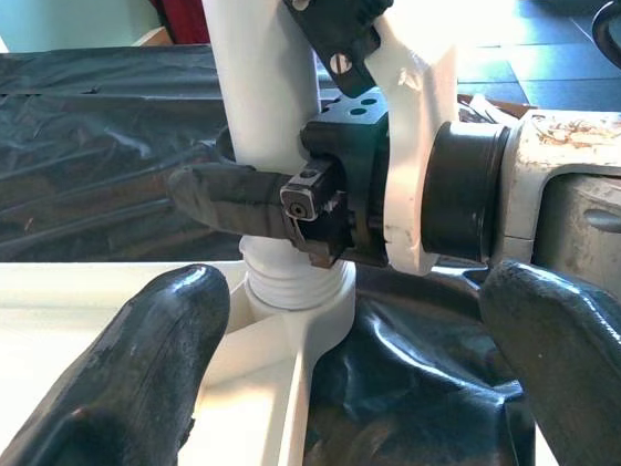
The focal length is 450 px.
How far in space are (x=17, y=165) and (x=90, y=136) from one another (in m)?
0.07

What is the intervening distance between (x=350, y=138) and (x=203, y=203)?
64 mm

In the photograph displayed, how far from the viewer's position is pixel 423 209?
13.3 centimetres

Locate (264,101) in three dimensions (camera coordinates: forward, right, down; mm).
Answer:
(150, -15, -44)

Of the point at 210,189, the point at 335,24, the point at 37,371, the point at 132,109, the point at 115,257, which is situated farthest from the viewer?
the point at 132,109

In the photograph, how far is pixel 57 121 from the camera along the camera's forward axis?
52.5cm

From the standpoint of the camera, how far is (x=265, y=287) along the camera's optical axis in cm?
20.1

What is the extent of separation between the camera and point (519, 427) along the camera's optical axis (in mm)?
185

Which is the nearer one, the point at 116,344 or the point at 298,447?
the point at 116,344

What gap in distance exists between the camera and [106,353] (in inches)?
2.55

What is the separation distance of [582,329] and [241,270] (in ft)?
0.57

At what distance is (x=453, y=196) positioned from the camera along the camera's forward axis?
127 millimetres

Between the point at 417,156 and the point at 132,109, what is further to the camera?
the point at 132,109

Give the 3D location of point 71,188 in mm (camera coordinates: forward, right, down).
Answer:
(398, -211, -39)

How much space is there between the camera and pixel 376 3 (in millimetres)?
109

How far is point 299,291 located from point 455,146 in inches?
3.78

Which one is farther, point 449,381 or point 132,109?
point 132,109

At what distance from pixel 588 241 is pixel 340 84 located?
81mm

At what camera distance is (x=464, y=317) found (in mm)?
229

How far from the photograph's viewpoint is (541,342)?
7.8 cm

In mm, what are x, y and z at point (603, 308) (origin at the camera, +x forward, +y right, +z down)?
(68, 46, 12)

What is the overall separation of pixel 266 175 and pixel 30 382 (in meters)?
0.16

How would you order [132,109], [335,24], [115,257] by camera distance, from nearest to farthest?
[335,24] → [115,257] → [132,109]
